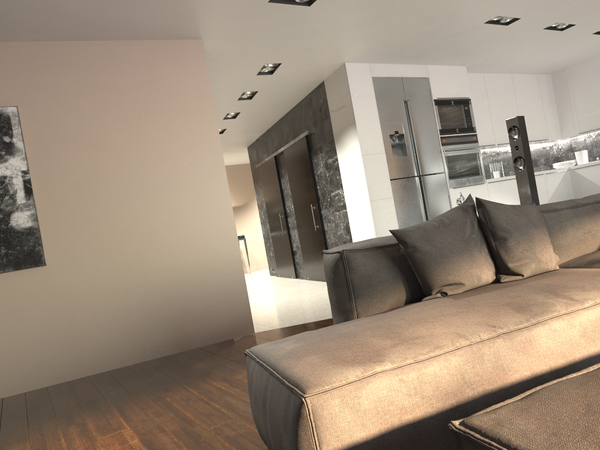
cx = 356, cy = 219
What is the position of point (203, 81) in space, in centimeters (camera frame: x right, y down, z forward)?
(-128, -116, 430)

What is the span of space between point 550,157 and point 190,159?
6.27 m

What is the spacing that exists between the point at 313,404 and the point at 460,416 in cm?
44

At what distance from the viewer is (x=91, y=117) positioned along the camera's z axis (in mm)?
3931

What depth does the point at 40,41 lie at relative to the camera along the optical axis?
3.82 m

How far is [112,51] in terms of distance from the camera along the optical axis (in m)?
4.02

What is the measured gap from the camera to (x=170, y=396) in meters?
2.88

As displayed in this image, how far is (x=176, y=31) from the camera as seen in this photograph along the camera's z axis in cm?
407

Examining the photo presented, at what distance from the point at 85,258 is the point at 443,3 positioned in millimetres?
3575

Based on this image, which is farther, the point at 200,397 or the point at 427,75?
the point at 427,75

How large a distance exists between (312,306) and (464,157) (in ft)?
9.19

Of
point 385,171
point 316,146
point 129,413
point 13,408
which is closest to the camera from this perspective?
point 129,413

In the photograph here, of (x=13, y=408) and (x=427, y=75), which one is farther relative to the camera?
(x=427, y=75)

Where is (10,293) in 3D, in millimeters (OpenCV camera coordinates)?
(-2443, 522, 3639)

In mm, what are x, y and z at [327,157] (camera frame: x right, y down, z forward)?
(-370, -787, 6489)

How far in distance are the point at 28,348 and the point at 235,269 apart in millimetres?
1546

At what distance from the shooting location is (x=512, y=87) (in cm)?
760

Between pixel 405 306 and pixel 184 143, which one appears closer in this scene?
pixel 405 306

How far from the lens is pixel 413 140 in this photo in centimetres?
613

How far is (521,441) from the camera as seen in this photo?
86cm

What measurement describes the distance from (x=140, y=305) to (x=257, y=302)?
7.86ft

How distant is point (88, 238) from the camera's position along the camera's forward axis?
12.7 ft

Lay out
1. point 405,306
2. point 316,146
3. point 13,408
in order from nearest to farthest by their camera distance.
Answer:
point 405,306
point 13,408
point 316,146
